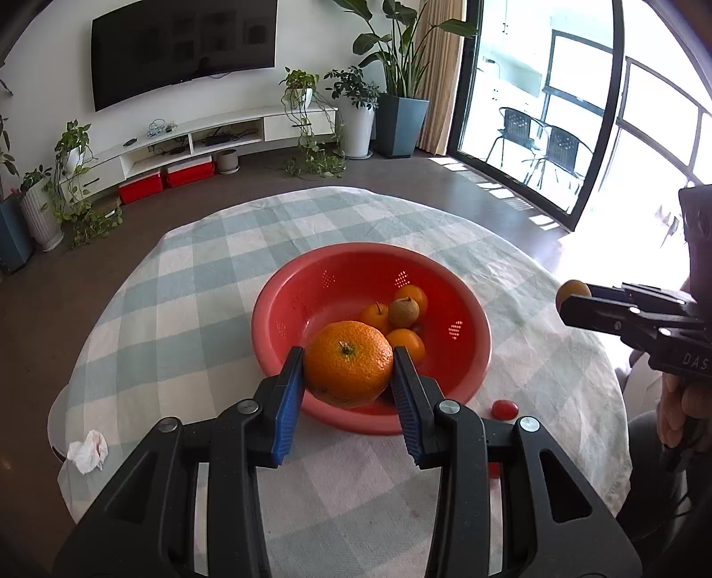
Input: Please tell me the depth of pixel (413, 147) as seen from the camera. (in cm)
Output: I'd estimate 211.1 centimeters.
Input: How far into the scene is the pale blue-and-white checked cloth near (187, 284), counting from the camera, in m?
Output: 0.300 meters or so.
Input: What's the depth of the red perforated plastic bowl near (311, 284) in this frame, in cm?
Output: Its depth is about 26.9 centimeters.
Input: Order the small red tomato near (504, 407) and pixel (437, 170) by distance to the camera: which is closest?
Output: The small red tomato near (504, 407) is closer to the camera.
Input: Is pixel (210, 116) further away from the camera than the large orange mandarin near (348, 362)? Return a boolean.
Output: true
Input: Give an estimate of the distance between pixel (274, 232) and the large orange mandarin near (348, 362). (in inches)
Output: I get 13.0 inches.
